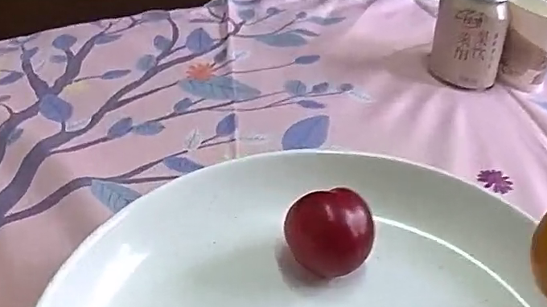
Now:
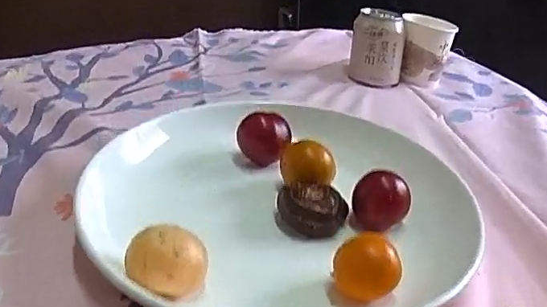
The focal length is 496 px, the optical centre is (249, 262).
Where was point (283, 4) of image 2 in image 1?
out of view
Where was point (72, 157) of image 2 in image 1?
[33, 243]
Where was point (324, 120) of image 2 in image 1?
[421, 188]
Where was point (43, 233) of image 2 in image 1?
out of view
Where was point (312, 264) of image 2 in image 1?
out of view
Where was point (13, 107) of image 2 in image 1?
out of view
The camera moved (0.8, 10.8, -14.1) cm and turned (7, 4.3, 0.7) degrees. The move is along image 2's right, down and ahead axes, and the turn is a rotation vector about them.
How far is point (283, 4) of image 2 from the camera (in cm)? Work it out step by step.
Same point in image 1: out of view, so can't triangulate
Depth ≈ 120.5 cm
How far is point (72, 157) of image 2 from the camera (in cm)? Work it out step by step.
Same point in image 1: (33, 243)
Lens distortion: too large to triangulate
Depth ≈ 39.0 cm
